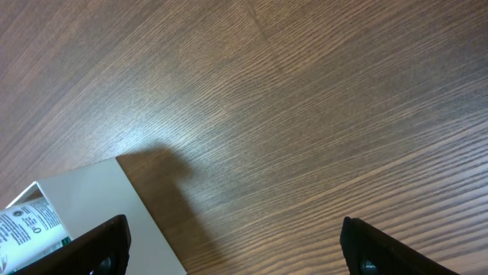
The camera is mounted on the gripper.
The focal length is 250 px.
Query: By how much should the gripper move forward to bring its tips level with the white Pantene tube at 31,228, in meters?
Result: Approximately 0.107m.
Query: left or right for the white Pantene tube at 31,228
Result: Left, I think.
